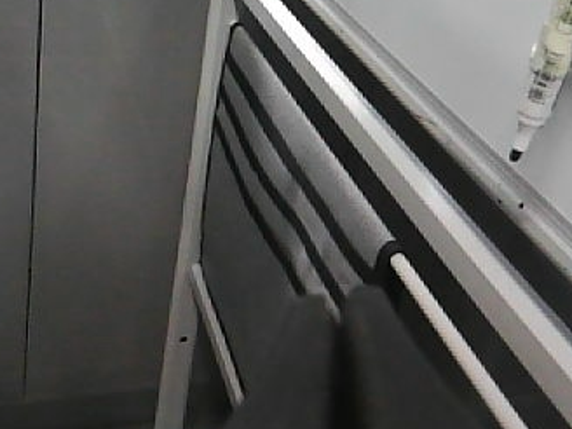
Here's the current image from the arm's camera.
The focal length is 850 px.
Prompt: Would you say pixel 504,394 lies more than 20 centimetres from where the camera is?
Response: yes

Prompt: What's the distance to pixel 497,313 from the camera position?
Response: 41.8 centimetres

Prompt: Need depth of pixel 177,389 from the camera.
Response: 126.1 centimetres

